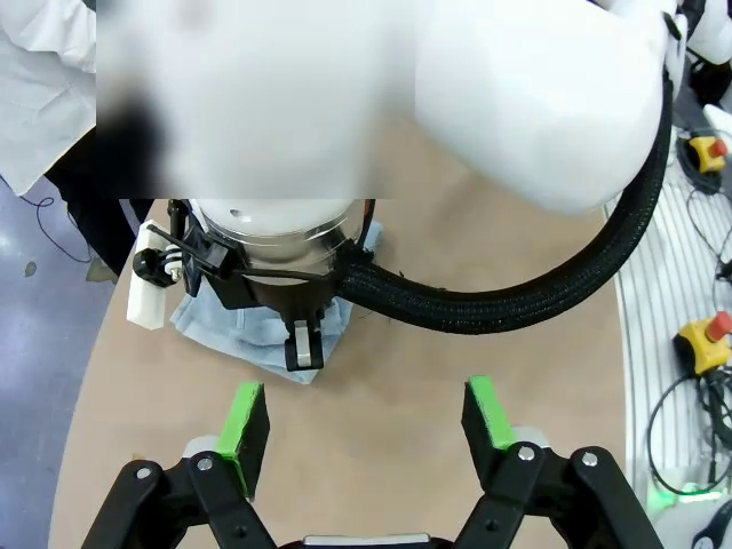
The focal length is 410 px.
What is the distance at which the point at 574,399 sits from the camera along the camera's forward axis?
0.381 meters

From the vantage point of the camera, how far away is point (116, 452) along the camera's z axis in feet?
1.155

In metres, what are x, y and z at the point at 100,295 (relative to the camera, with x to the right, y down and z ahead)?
(-1.060, 0.056, 1.429)

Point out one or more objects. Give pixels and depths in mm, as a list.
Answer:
- towel (235,326): 419 mm

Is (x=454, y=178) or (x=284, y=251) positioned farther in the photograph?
(x=454, y=178)

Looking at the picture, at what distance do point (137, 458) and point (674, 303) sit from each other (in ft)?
2.683

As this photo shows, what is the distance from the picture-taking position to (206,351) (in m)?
0.408

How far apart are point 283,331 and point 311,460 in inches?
5.22

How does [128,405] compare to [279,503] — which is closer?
[279,503]

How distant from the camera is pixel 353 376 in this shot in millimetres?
397

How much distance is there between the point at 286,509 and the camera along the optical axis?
335mm

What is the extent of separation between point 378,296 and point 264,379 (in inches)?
9.70

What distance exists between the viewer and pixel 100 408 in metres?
0.373

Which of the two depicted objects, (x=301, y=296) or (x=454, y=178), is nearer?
(x=301, y=296)

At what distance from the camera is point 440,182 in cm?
51.3

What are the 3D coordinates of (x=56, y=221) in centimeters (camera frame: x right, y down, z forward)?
(-149.4, -29.3, 160.8)

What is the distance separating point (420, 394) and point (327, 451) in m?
0.104

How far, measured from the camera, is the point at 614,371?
0.394 meters
